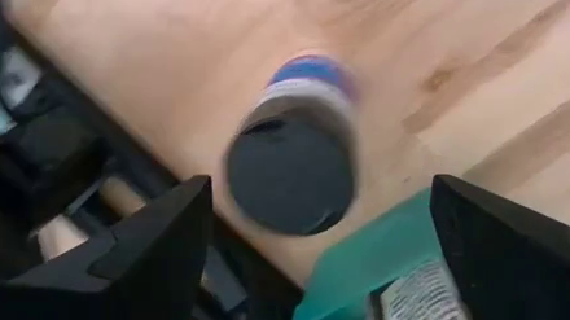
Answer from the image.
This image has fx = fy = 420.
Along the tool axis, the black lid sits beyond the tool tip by three centimetres.
